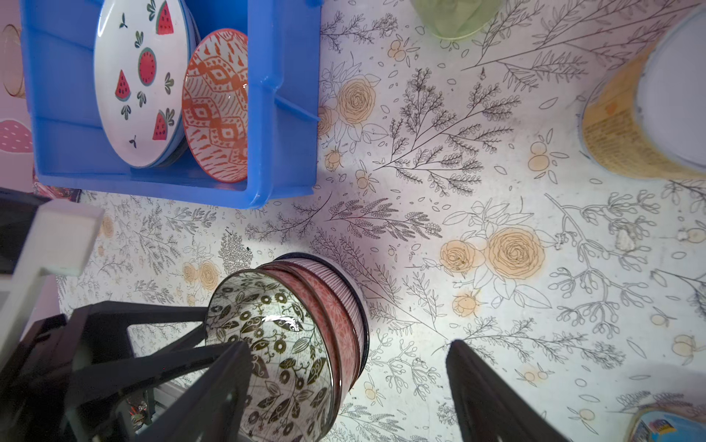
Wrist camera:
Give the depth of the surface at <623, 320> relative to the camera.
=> 17.2 cm
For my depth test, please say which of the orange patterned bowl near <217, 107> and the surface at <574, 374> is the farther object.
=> the orange patterned bowl near <217, 107>
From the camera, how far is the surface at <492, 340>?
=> 20.6 cm
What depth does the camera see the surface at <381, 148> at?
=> 23.0 cm
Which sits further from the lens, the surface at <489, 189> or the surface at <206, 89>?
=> the surface at <206, 89>
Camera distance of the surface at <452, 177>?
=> 20.8 cm
